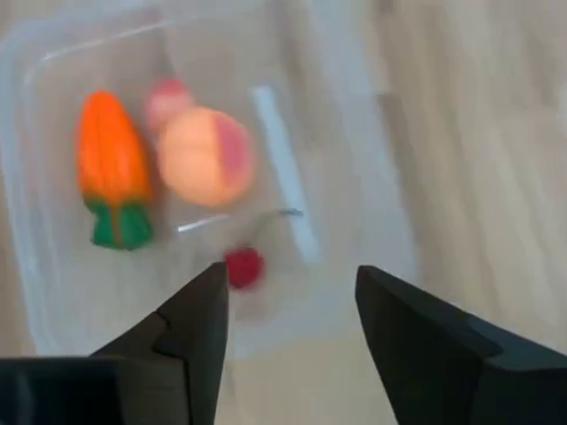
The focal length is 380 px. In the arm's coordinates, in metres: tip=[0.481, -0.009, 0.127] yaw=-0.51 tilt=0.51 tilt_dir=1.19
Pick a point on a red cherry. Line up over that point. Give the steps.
Red cherry: pixel (245, 260)
Where the gripper would land: (283, 274)
Offset right in the image: about -0.023 m
Offset up in the image: about 0.008 m
Image right, in the arm's axes = (cos(yaw), sin(yaw)) = (cos(-0.51), sin(-0.51)) = (0.873, -0.488)
Image up, in the arm's axes = (-sin(yaw), cos(yaw)) = (0.488, 0.873)
Move = offset right * image right + offset up * image up = -0.023 * (0.873, -0.488) + 0.008 * (0.488, 0.873) = (-0.016, 0.018) m
New position = tip + move = (0.481, -0.009) + (-0.016, 0.018) = (0.465, 0.009) m
Distance to move = sqrt((-0.016)^2 + 0.018^2) = 0.024 m
Lined up already (within 0.02 m)? 0.024 >= 0.02, so no
